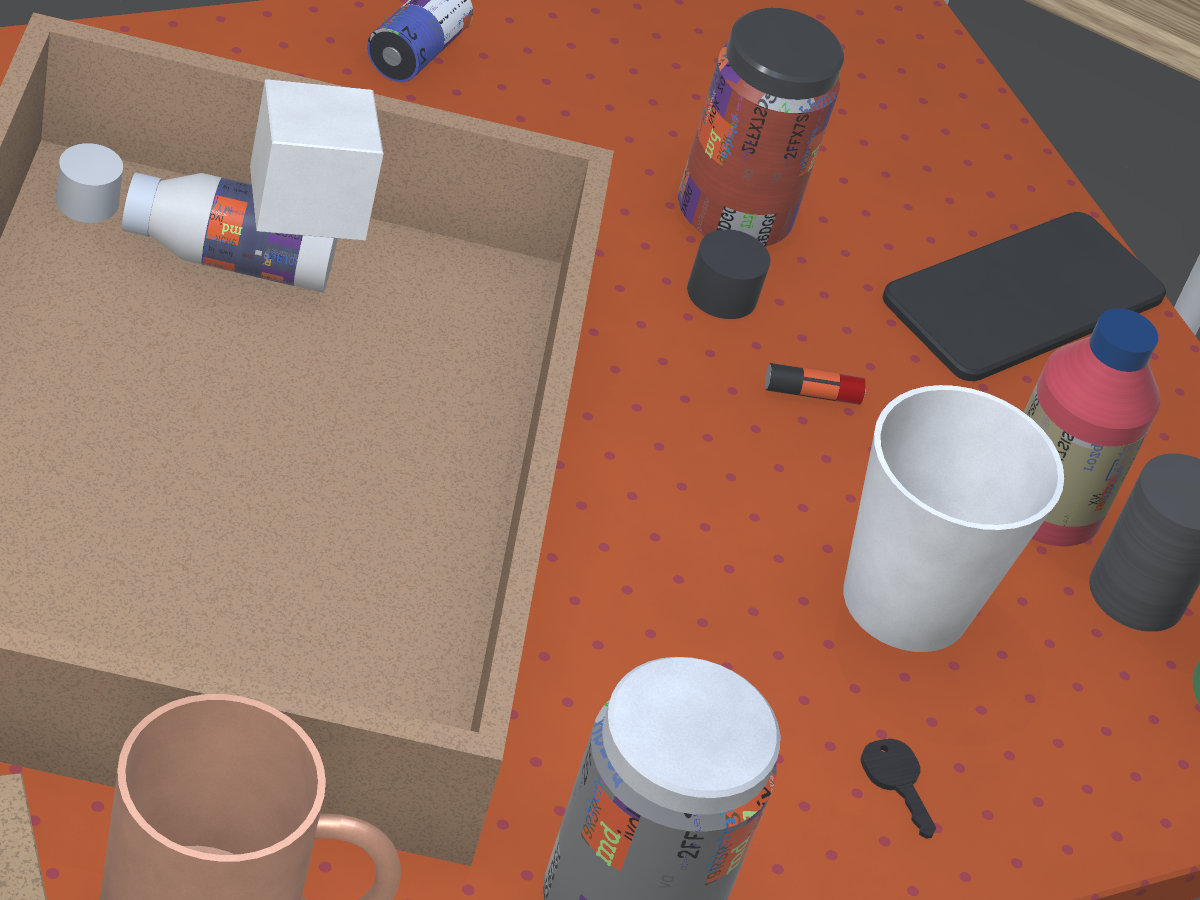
How much farther pixel (794, 622) is than pixel (263, 779) from the camera: 0.20 metres.
Relative to the camera, the cylinder seen at (89, 183) sits at a depth of 1.41 metres.
The estimated distance from pixel (806, 234) to the cup seen at (959, 474) is 0.24 metres.
The jar seen at (762, 125) appears at a camera distance of 1.45 metres.
Between the jar seen at (762, 125) and the cylinder seen at (89, 183), the distance is 0.34 metres.
